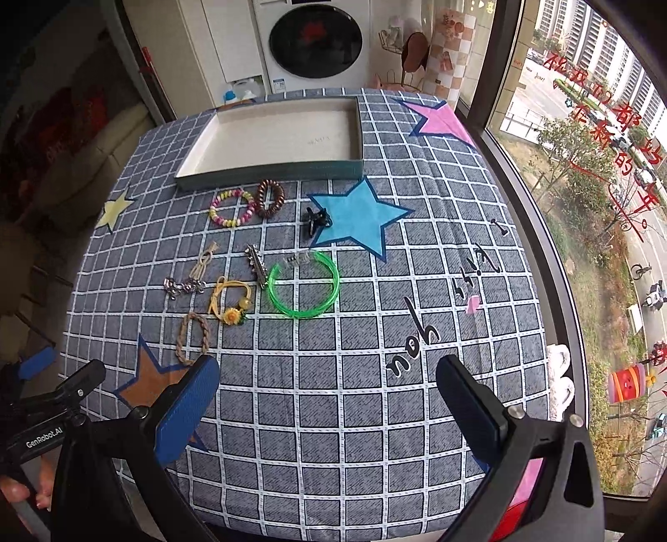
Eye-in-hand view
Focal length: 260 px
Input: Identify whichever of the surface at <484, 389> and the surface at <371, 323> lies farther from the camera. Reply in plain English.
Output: The surface at <371, 323>.
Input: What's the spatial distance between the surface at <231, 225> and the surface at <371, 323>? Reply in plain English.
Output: Around 21.3 cm.
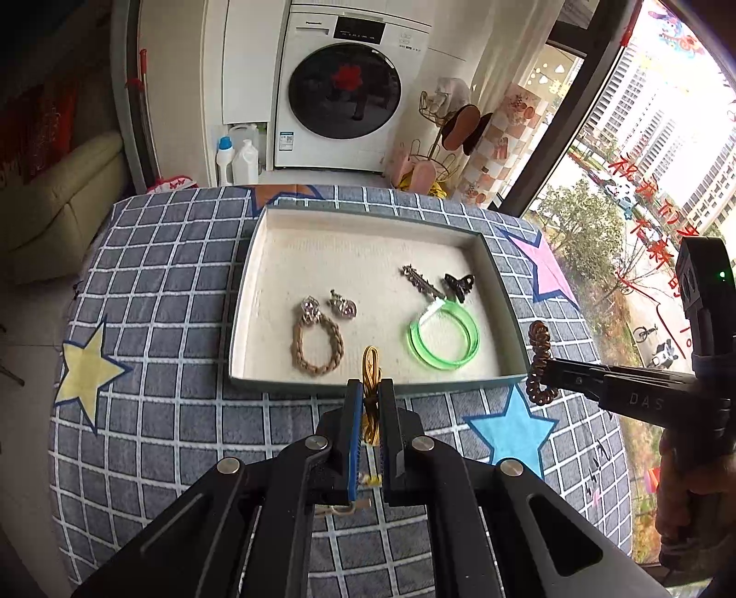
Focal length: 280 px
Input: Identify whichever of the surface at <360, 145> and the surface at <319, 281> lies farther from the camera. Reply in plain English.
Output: The surface at <360, 145>.
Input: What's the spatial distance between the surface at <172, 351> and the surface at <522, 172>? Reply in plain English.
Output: Around 134.8 cm.
